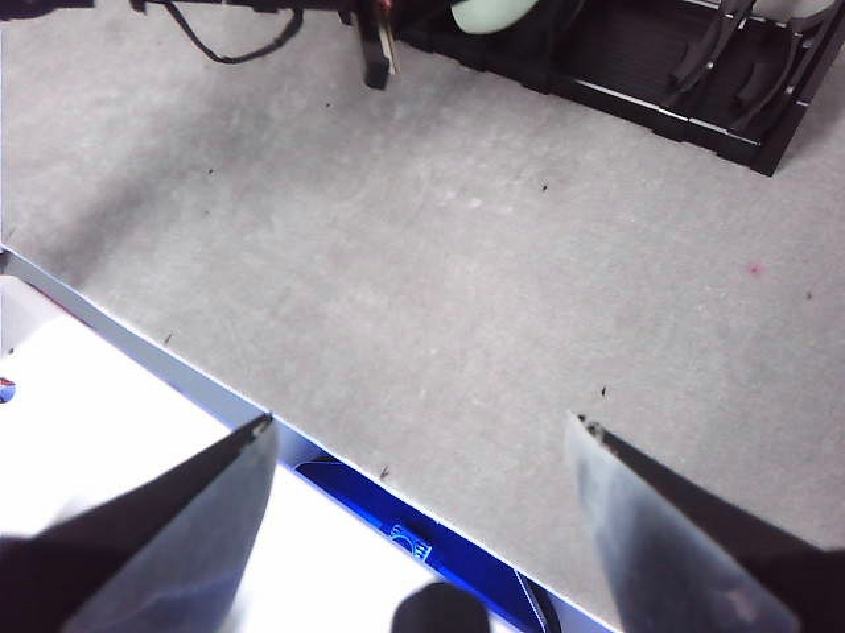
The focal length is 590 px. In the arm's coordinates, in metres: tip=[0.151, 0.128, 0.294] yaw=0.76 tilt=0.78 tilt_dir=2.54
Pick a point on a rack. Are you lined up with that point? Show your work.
Rack: at (660, 79)
Where the gripper would land if it went straight down: (515, 515)
Offset right in the image ~ 0.127 m
Offset up in the image ~ 0.319 m
Image right, in the arm's axes = (cos(yaw), sin(yaw)) = (cos(0.76), sin(0.76)) = (0.725, 0.689)
Image up, in the arm's axes = (-sin(yaw), cos(yaw)) = (-0.689, 0.725)
Move = offset right * image right + offset up * image up = 0.127 * (0.725, 0.689) + 0.319 * (-0.689, 0.725) = (-0.128, 0.319) m
New position = tip + move = (0.151, 0.128) + (-0.128, 0.319) = (0.023, 0.447) m
Length of the move = sqrt((-0.128)**2 + 0.319**2) = 0.344 m
Lined up (within 0.02 m)? 0.344 >= 0.02, so no
